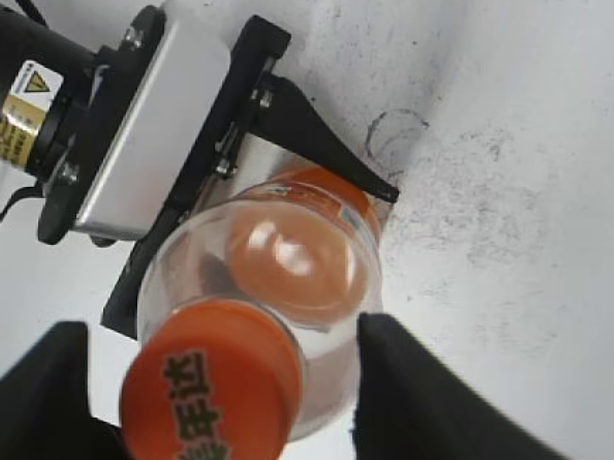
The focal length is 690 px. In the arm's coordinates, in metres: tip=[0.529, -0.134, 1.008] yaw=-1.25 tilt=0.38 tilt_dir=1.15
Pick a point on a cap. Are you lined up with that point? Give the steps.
Cap: pixel (212, 389)
Where the gripper would land: (222, 373)
Gap right in the image: about 0.003 m
Gap up in the image: about 0.003 m
Image right, in the arm's axes = (cos(yaw), sin(yaw)) = (cos(-1.25), sin(-1.25)) = (0.315, -0.949)
Image up, in the arm's axes = (-sin(yaw), cos(yaw)) = (0.949, 0.315)
Move = gap right * image right + gap up * image up = 0.003 * (0.315, -0.949) + 0.003 * (0.949, 0.315) = (0.004, -0.002) m
Goal = tip + move = (0.529, -0.134) + (0.004, -0.002) = (0.533, -0.136) m
Distance to move = sqrt(0.004^2 + (-0.002)^2) = 0.004 m
Lined up (within 0.02 m)? 0.004 < 0.02, so yes
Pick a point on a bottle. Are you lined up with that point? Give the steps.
Bottle: pixel (256, 290)
Where the gripper would land: (222, 373)
Gap right in the image: about 0.000 m
Gap up in the image: about 0.007 m
Image right, in the arm's axes = (cos(yaw), sin(yaw)) = (cos(-1.25), sin(-1.25)) = (0.315, -0.949)
Image up, in the arm's axes = (-sin(yaw), cos(yaw)) = (0.949, 0.315)
Move = gap right * image right + gap up * image up = 0.000 * (0.315, -0.949) + 0.007 * (0.949, 0.315) = (0.007, 0.002) m
Goal = tip + move = (0.529, -0.134) + (0.007, 0.002) = (0.536, -0.132) m
Distance to move = sqrt(0.007^2 + 0.002^2) = 0.007 m
Lined up (within 0.02 m)? 0.007 < 0.02, so yes
